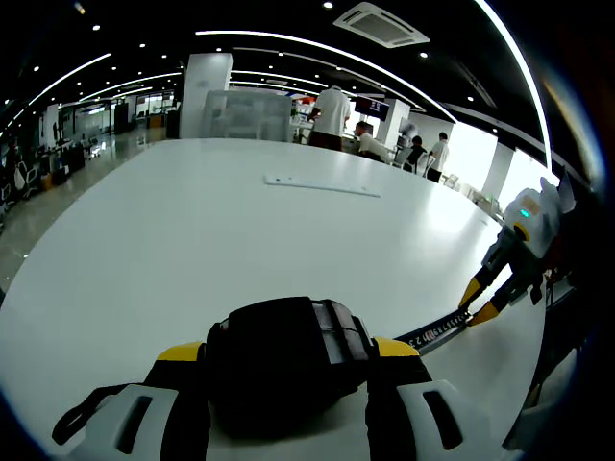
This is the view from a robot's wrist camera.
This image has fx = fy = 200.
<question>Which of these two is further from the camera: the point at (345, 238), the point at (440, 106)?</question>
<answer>the point at (440, 106)</answer>
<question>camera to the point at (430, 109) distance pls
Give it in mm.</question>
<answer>4142 mm</answer>
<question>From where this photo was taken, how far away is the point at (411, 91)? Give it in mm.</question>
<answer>3719 mm</answer>
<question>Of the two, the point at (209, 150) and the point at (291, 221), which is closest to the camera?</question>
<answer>the point at (291, 221)</answer>
